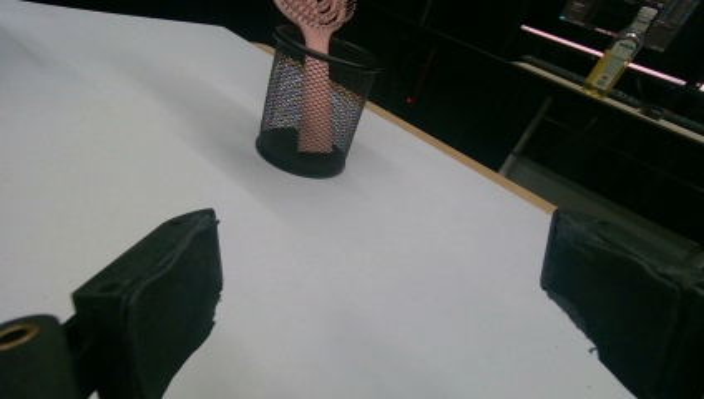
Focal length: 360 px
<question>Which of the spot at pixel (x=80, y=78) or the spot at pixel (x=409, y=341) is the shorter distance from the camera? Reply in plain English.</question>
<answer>Looks like the spot at pixel (x=409, y=341).</answer>
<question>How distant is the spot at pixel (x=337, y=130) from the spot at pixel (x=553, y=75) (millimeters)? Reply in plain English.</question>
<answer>About 1250 mm apart.</answer>
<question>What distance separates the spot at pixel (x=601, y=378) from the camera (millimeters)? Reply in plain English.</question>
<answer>218 mm from the camera.</answer>
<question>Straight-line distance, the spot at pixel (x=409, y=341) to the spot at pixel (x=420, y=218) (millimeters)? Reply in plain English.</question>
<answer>Estimated: 132 mm.</answer>
